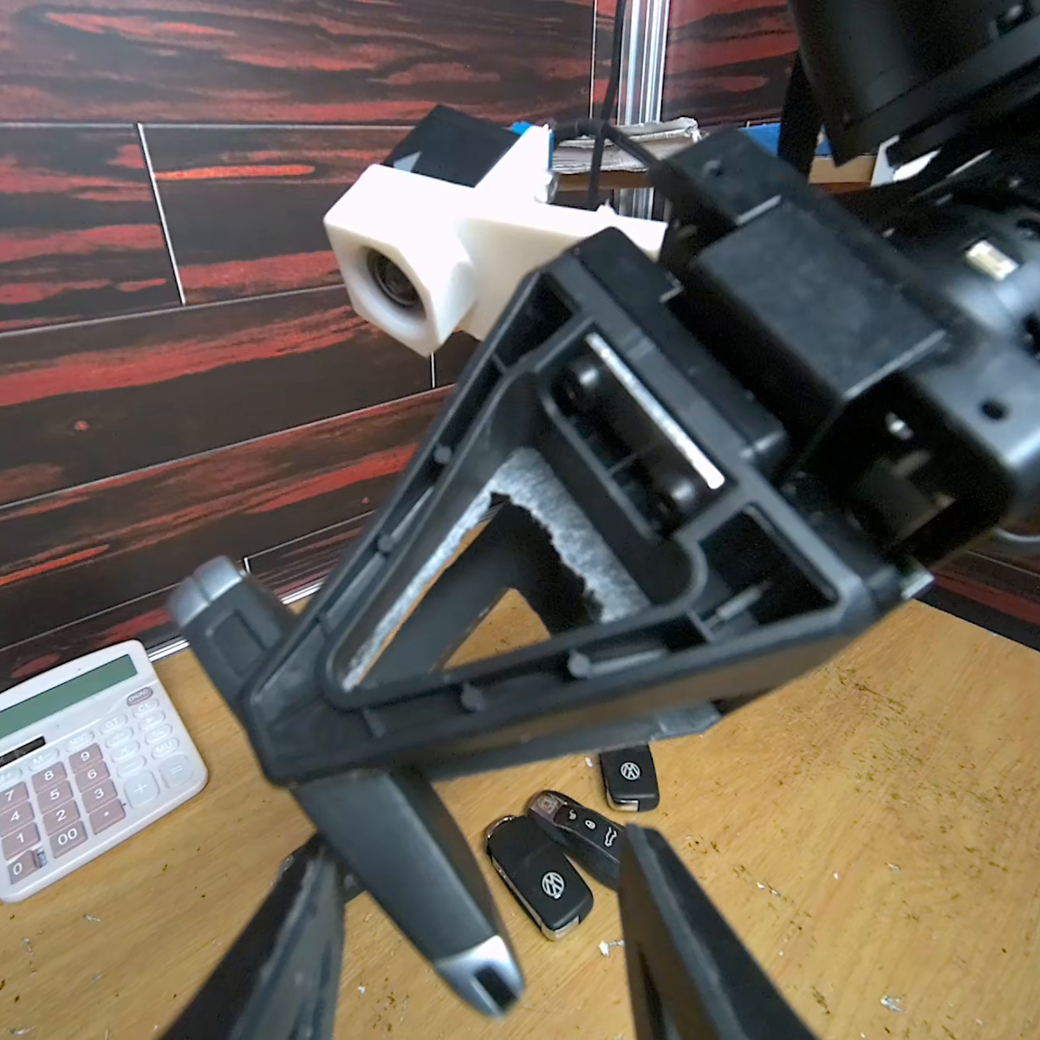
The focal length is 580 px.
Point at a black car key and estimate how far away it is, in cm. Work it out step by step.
Pixel: (529, 861)
Endpoints: (512, 891), (563, 853)
Size in pixels = √((563 − 512)² + (891 − 853)²) = 64 px
Physical size ≈ 3.4 cm
Depth = focal length × physical size / size in pixels = 580 × 3.4 / 64 = 30.8 cm
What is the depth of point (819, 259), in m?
0.08
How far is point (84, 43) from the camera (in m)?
0.37
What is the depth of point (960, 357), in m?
0.07
